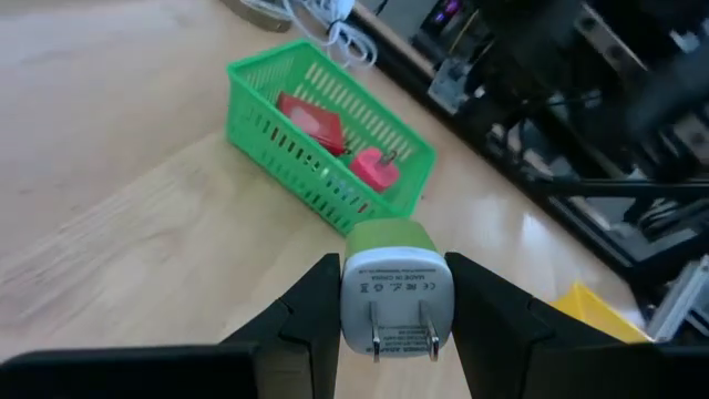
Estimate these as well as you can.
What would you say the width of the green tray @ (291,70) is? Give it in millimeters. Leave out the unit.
151

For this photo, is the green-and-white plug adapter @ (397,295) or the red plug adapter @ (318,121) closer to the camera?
green-and-white plug adapter

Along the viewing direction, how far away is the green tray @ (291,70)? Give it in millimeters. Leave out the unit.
306

